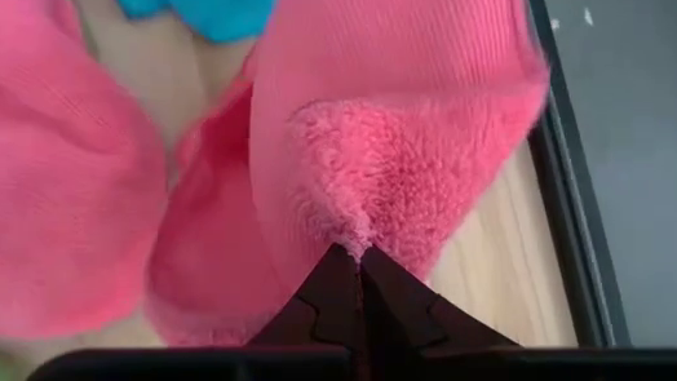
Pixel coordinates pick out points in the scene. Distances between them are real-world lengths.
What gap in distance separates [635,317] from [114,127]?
1.925 metres

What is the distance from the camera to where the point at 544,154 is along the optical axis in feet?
1.284

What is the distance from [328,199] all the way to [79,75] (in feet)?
0.614

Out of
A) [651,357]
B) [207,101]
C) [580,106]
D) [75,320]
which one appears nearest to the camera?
[651,357]

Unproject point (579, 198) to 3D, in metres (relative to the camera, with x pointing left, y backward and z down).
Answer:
(-0.223, -0.398, 0.007)

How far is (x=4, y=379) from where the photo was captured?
0.233 meters

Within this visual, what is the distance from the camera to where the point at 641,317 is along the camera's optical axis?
162.4cm

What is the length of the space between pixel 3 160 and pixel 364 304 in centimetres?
19.8

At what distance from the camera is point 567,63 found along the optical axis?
5.298 ft

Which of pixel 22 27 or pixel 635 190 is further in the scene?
pixel 635 190

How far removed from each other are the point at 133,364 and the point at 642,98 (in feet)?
7.054

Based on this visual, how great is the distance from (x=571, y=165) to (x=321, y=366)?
16.60 inches

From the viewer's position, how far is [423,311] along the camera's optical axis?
70 mm

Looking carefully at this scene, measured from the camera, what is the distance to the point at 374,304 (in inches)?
3.31

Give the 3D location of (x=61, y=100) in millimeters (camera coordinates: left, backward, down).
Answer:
(145, -212, -47)

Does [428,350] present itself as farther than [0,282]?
No

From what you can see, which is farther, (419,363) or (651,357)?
(419,363)

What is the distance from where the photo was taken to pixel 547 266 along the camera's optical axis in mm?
408

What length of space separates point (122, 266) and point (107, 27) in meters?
0.163

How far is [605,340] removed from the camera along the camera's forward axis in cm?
39.9

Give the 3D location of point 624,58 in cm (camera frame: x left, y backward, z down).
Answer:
(-114.8, -171.9, -53.0)

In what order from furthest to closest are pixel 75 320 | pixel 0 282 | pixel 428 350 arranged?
1. pixel 75 320
2. pixel 0 282
3. pixel 428 350

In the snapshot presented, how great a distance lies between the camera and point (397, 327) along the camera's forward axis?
0.069 m
